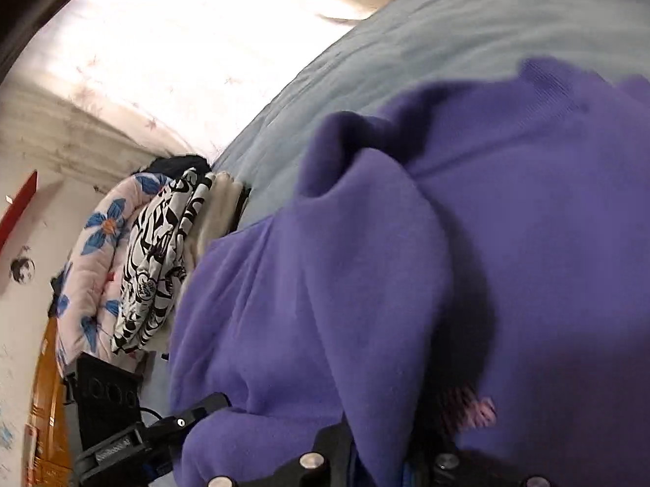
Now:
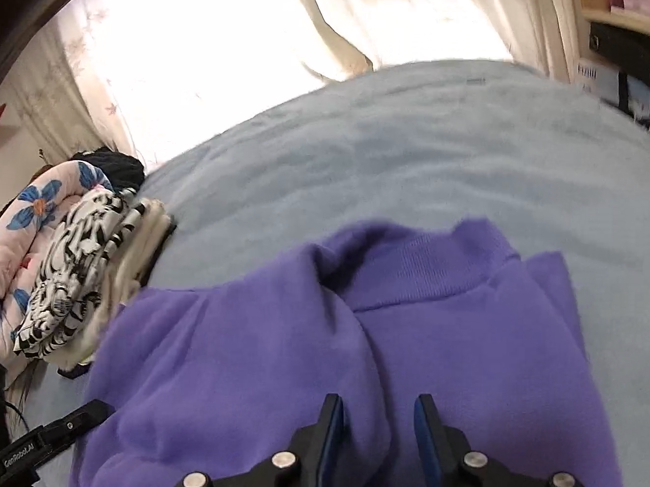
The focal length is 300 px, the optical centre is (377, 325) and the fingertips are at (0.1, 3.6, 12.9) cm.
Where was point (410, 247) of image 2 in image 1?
[476, 97]
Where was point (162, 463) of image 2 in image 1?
[254, 414]
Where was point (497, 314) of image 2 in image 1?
[592, 142]
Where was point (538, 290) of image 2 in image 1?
[638, 105]
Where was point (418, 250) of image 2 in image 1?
[488, 97]
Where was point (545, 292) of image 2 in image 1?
[647, 106]
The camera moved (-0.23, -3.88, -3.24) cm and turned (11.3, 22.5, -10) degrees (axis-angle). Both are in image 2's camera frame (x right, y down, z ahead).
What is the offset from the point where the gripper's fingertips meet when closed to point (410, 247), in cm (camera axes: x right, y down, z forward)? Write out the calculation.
In image 1: (476, 97)
Lens distortion: too large to triangulate
Depth by eye ≈ 19.7 cm
Right of the camera = (x − centre x) × depth / focal length = (410 − 377) × 19.7 / 300 = 2.2 cm
Down from the camera = (y − centre y) × depth / focal length = (247 − 325) × 19.7 / 300 = -5.1 cm
Offset = (right, down, depth) − fingertips = (2.2, -5.1, 19.7) − (0.1, 3.6, 12.9) = (2.1, -8.7, 6.8) cm
Would the fingertips close on that exact spot? no
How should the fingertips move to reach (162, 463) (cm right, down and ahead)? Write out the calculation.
In image 1: (254, 414)
Lens distortion: too large to triangulate
Depth by eye ≈ 13.5 cm
Right of the camera ≈ -13.2 cm
Down from the camera ≈ 8.5 cm
Offset = (right, down, depth) − fingertips = (-13.2, 8.5, 13.5) − (0.1, 3.6, 12.9) = (-13.3, 4.9, 0.6) cm
Would the fingertips close on that exact spot? no
